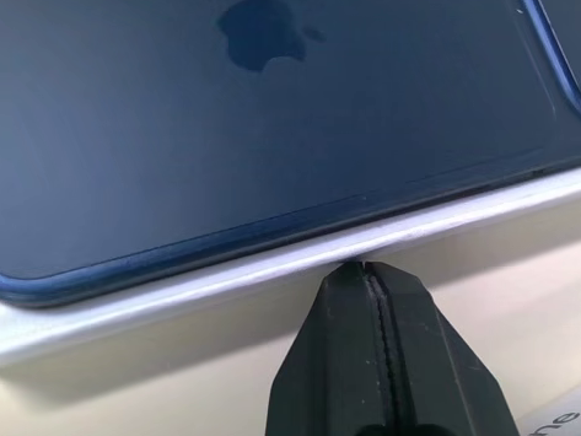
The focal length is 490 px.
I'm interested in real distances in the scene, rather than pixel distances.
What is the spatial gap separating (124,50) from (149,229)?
35mm

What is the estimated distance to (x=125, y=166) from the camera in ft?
0.290

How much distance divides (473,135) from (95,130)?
75mm

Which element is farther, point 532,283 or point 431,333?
point 532,283

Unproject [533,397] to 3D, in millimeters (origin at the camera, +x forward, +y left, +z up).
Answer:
(118, -63, -46)

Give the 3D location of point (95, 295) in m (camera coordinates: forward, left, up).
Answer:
(0.085, 0.034, -0.013)

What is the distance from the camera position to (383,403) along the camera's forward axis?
5.9 cm

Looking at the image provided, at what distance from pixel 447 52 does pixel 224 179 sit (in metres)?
0.058

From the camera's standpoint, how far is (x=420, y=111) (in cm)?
10.1

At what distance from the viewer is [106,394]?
3.99 inches

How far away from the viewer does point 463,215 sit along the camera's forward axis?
0.100 meters

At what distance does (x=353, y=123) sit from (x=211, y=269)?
3.9cm

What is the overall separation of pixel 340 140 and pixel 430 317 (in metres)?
0.040

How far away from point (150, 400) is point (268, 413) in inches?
1.94

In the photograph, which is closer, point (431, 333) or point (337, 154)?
point (431, 333)

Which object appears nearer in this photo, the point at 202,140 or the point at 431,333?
the point at 431,333

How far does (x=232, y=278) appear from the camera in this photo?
0.088 m

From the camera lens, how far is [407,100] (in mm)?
101

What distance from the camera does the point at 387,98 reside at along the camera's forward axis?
0.327ft

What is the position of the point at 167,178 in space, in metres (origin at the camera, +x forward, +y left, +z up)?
(0.089, 0.022, 0.007)

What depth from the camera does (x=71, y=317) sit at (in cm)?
8.6
